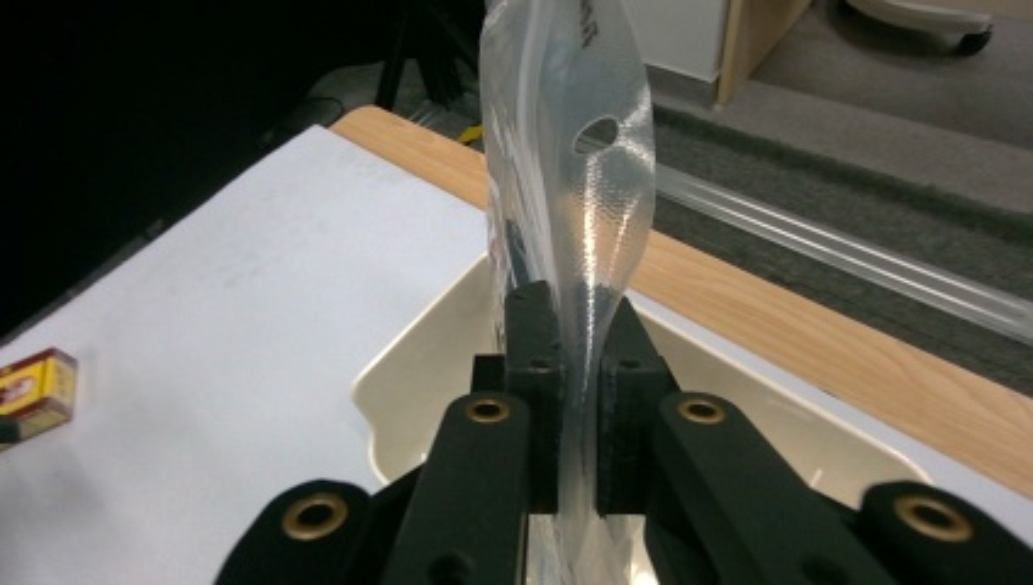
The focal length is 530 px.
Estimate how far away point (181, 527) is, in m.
0.332
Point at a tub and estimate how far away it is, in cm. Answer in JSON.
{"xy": [427, 354], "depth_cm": 29.4}
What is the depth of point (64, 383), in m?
0.403
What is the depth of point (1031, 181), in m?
1.078
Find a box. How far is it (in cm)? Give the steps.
Location: (35, 386)
Opposite edges: (38, 352), (38, 432)
Span in pixels = 432 - 352 = 80 px
Real span ≈ 6.2 cm
Distance from the camera = focal length * real span / span in pixels = 530 * 6.2 / 80 = 41.1 cm
